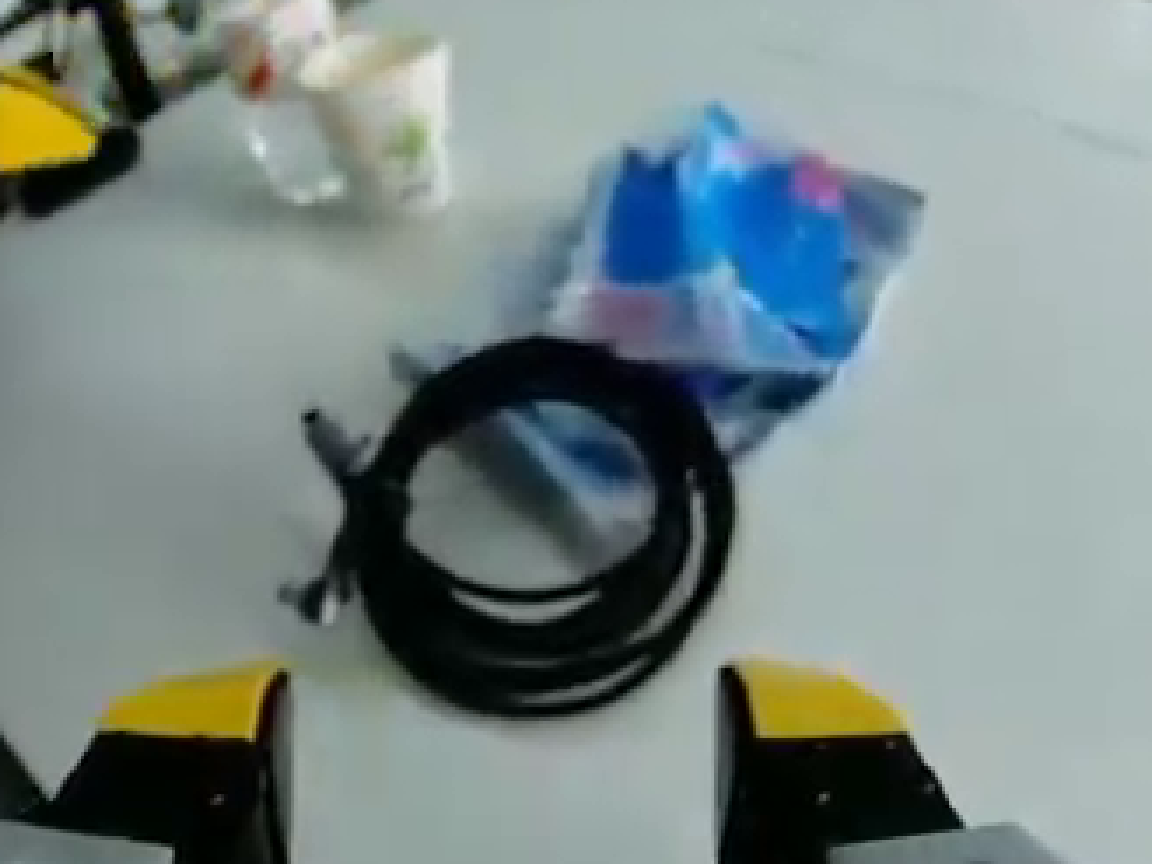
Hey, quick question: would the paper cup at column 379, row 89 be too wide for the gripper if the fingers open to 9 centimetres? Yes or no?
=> no
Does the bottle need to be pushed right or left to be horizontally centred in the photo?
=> right
